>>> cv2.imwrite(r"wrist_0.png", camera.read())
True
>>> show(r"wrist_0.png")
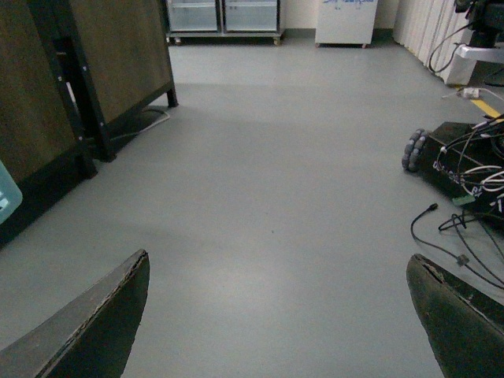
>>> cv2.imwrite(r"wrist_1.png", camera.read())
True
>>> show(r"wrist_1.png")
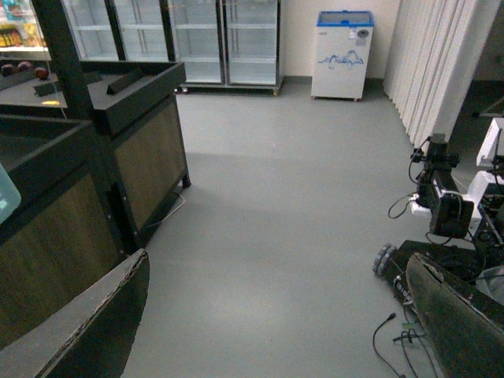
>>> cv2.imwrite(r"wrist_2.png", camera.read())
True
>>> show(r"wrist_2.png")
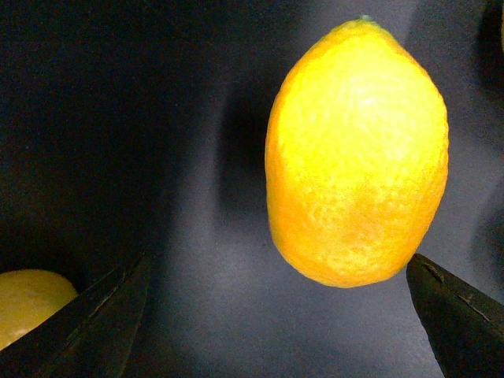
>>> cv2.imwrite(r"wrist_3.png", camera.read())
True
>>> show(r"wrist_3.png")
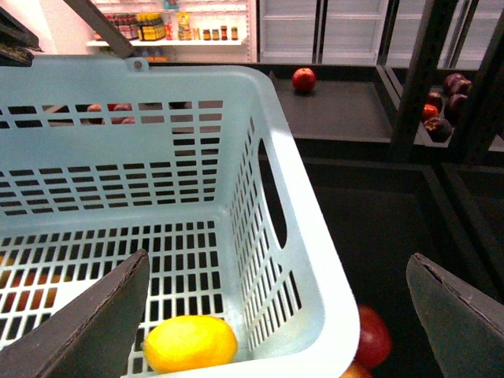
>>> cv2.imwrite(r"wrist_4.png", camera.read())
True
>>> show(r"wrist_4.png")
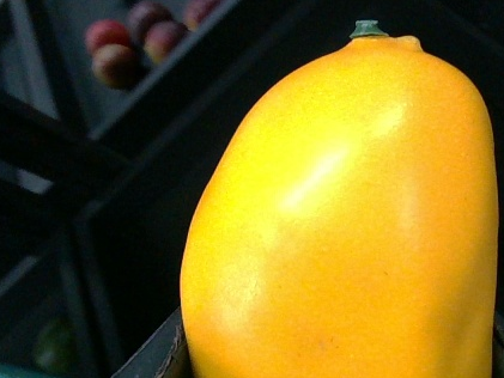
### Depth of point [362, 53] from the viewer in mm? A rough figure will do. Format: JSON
{"estimate_mm": 86}

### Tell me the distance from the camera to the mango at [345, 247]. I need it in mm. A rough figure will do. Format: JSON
{"estimate_mm": 70}

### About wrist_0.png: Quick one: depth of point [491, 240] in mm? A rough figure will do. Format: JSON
{"estimate_mm": 853}

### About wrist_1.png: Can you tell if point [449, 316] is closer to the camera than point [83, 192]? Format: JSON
{"estimate": true}

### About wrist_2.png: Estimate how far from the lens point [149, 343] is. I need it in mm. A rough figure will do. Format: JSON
{"estimate_mm": 180}

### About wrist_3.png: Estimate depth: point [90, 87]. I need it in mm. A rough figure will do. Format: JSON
{"estimate_mm": 290}

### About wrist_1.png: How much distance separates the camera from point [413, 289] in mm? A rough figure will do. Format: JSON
{"estimate_mm": 97}

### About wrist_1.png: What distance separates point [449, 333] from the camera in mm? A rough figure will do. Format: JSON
{"estimate_mm": 82}

